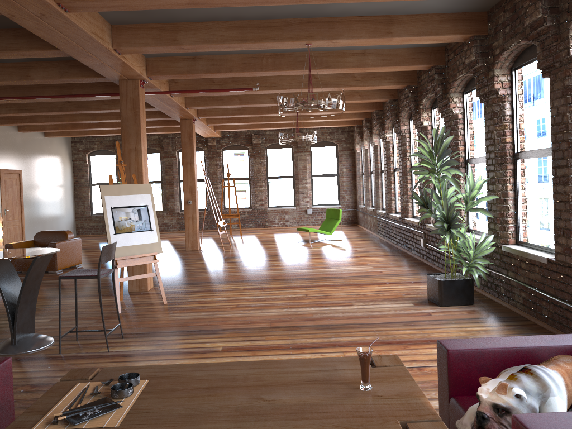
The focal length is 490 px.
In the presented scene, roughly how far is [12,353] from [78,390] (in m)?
2.79

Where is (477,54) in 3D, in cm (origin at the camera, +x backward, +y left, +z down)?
(-575, -222, -159)

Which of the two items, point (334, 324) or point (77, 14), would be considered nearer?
point (77, 14)

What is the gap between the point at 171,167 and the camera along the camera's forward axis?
645 inches

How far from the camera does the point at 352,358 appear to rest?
2.62 meters

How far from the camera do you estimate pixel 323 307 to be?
19.3ft

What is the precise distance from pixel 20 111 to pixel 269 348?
323 inches

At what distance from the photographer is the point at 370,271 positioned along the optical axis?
811 centimetres

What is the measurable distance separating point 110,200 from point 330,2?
3656mm

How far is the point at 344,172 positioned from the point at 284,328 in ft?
38.4

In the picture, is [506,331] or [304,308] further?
[304,308]

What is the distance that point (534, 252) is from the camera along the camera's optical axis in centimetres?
507

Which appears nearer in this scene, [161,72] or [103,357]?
[103,357]

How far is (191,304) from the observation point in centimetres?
632

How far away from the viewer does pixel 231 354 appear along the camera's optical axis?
14.3ft

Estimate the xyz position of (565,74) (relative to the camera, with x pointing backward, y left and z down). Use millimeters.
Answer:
(-4300, -2430, -1017)

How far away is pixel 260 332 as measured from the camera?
4990 millimetres

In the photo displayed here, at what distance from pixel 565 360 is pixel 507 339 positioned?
0.38m

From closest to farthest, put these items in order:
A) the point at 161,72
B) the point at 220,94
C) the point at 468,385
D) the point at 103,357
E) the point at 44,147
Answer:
the point at 468,385, the point at 103,357, the point at 161,72, the point at 220,94, the point at 44,147

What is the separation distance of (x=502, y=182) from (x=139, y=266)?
500 cm

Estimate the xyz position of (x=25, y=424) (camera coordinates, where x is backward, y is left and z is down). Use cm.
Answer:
(-202, 106, 95)

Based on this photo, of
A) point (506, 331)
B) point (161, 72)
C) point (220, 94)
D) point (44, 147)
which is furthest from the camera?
point (44, 147)

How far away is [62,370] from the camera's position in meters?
4.16
